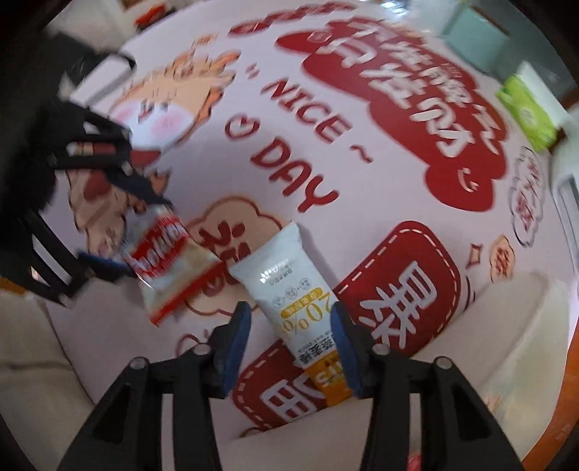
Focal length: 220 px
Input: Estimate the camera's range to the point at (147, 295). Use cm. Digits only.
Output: 13.2
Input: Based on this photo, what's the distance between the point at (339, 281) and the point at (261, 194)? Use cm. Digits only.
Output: 8.1
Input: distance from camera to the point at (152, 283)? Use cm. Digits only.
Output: 13.2
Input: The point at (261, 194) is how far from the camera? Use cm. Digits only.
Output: 15.3
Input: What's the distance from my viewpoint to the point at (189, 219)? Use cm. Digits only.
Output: 15.2
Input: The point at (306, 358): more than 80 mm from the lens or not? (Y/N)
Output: Y
